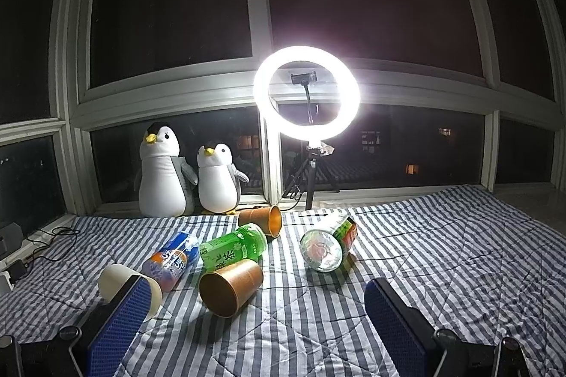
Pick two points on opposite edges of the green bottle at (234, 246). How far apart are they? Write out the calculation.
True size ≈ 12.8 cm
Opposite edges: (200, 254), (266, 240)
Size in the image = √((266 − 200)² + (254 − 240)²) = 67 px
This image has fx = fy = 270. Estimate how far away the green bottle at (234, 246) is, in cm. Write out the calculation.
Distance from the camera = focal length × true size ÷ size in the image = 270 × 12.8 ÷ 67 = 51.6 cm
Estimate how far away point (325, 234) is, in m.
0.429
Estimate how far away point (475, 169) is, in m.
0.791
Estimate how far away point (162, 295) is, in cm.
41.1
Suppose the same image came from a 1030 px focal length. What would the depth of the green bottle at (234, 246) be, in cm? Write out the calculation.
Distance from the camera = focal length × true size ÷ size in the image = 1030 × 12.8 ÷ 67 = 196.8 cm
